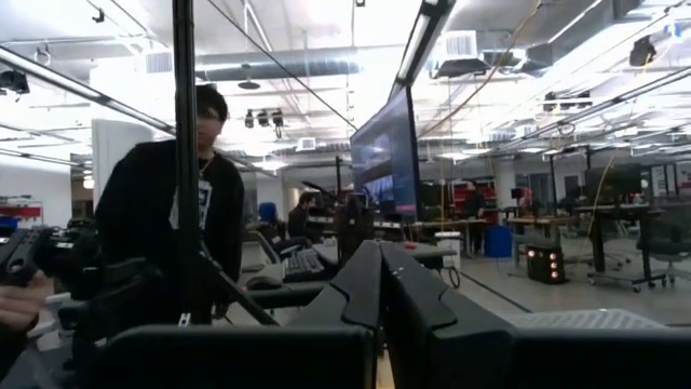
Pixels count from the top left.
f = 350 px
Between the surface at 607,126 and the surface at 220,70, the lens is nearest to the surface at 220,70.
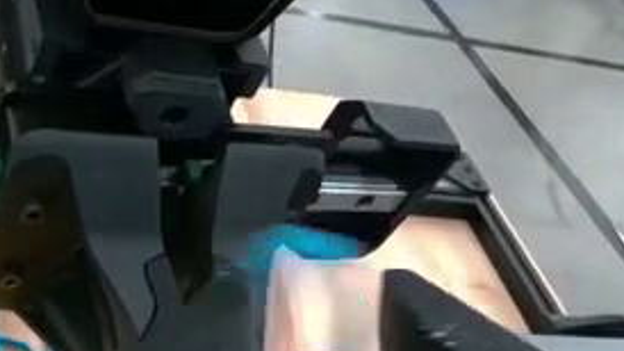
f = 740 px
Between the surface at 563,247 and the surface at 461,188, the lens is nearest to the surface at 461,188.
